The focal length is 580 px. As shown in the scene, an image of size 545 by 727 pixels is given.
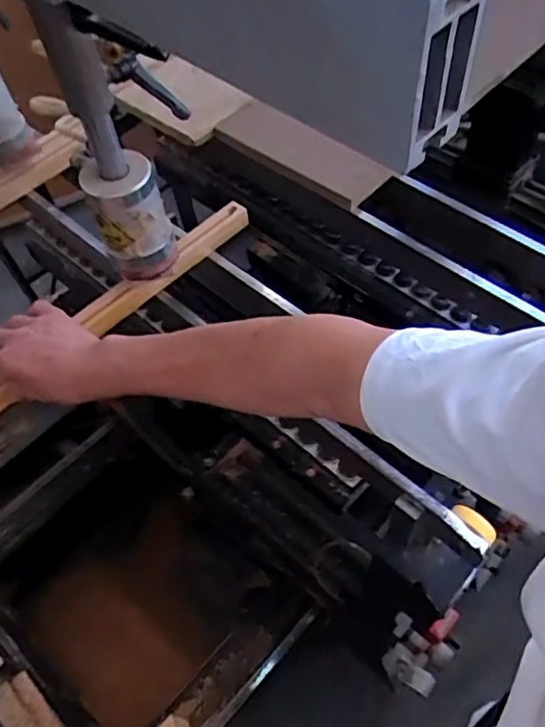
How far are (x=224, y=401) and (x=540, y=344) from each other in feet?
0.821

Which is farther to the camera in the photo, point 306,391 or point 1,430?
point 1,430

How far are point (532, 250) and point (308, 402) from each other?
0.429 meters

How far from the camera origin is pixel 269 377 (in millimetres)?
420

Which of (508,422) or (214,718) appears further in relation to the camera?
(214,718)

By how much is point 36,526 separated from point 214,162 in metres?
0.850

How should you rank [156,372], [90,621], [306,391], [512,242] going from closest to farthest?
[306,391] → [156,372] → [512,242] → [90,621]

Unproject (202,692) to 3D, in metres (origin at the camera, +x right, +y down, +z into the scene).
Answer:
(-0.127, 0.599, 1.052)

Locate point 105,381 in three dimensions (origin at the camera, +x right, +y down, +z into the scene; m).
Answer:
(-0.146, 0.016, 0.517)

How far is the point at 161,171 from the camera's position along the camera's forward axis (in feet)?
3.889

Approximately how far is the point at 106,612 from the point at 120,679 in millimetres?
163

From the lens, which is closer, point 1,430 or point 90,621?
point 90,621

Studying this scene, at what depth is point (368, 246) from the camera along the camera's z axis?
2.559ft

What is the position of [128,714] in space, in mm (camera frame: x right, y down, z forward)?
(-348, 852, 1411)

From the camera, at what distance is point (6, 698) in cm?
86.7

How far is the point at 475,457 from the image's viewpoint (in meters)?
0.308

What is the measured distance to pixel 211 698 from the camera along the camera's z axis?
3.430ft

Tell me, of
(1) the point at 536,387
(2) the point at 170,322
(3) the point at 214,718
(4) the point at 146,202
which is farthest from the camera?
(3) the point at 214,718

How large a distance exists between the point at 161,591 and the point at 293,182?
1131 mm

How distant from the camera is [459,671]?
4.102ft

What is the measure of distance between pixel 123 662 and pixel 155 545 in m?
0.292

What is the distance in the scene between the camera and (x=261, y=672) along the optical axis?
1122 mm

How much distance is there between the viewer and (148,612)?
1.493 m
